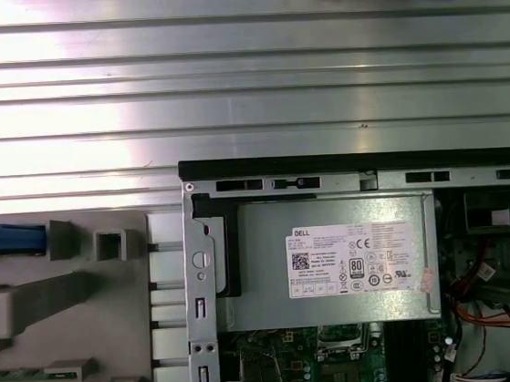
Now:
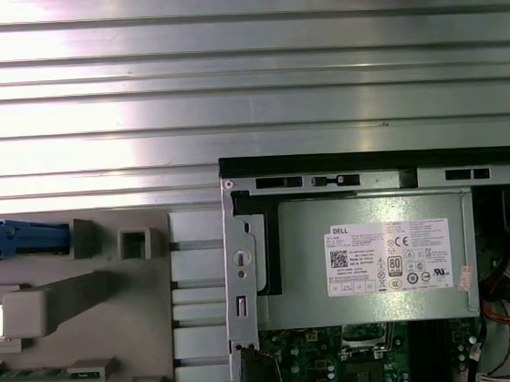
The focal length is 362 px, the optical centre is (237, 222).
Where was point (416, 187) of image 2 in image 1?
[377, 189]
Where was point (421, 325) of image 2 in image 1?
[396, 326]
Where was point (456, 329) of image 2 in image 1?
[432, 330]
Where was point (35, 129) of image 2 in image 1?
[14, 130]
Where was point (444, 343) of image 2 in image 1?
[421, 344]
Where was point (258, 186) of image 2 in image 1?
[218, 189]
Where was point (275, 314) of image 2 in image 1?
[237, 315]
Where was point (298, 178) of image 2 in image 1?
[259, 180]
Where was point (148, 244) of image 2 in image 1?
[123, 246]
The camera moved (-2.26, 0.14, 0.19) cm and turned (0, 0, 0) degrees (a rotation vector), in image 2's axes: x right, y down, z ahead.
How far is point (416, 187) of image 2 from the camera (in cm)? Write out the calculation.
In image 1: (377, 189)
Lens distortion: small
With the camera's turn undone = (377, 189) rotated by (0, 0, 0) degrees = (377, 189)
Parallax in x = 377 − 416 = -39 px
Pixels from centre = 377 − 237 = 140 px
Depth = (focal length × move right − pixels from centre × move ahead) / parallax = (362 × (-2.26) − 140 × 0.19) / (-39) = (-818.12 − 26.6) / (-39) = -844.72 / (-39) = 21.7 cm
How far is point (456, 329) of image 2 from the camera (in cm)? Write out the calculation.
In image 1: (432, 330)
Lens distortion: small
With the camera's turn undone = (432, 330) rotated by (0, 0, 0) degrees = (432, 330)
Parallax in x = 432 − 456 = -24 px
Pixels from centre = 432 − 237 = 195 px
Depth = (focal length × move right − pixels from centre × move ahead) / parallax = (362 × (-2.26) − 195 × 0.19) / (-24) = (-818.12 − 37.05) / (-24) = -855.17 / (-24) = 35.6 cm
